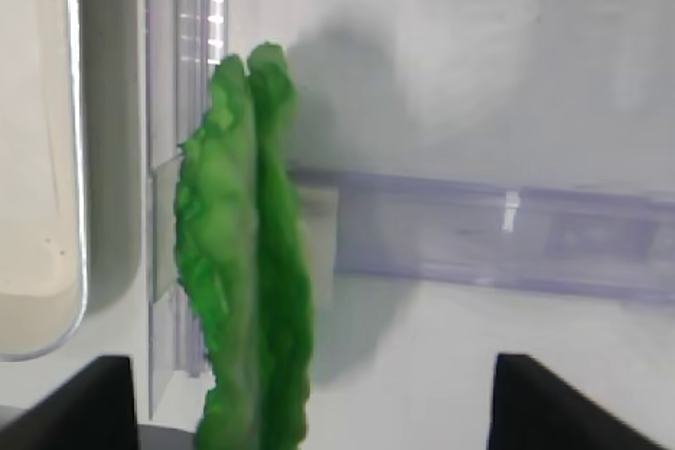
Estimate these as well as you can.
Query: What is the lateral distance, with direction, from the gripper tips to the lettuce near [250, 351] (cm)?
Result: left: 1.0
